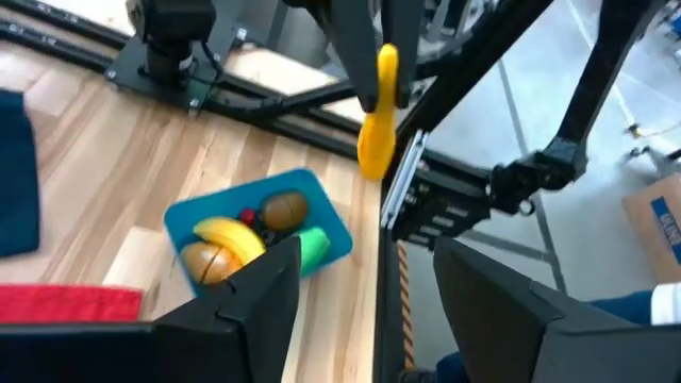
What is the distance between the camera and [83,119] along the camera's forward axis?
438mm

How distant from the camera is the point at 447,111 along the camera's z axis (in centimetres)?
47.1

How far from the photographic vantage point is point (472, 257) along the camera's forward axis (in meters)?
0.09

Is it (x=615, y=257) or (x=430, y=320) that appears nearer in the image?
(x=430, y=320)

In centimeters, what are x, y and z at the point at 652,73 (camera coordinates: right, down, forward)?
(387.9, -150.8, 427.0)

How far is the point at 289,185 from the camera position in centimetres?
44.3

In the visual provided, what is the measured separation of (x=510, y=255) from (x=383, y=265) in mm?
1686

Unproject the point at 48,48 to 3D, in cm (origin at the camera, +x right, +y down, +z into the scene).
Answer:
(-39.4, -19.6, 45.7)

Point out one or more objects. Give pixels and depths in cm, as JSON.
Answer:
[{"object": "yellow banana", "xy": [230, 236], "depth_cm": 39.2}]

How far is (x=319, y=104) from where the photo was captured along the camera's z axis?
0.49m

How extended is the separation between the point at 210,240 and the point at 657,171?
4.23m

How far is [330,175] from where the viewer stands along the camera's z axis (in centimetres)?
55.1

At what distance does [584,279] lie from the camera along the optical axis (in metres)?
2.07

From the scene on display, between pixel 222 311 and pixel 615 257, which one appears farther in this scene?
pixel 615 257

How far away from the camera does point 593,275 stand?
6.975 feet

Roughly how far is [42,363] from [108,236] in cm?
41.5

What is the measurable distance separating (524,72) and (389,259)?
346.4cm

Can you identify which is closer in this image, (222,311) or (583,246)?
(222,311)
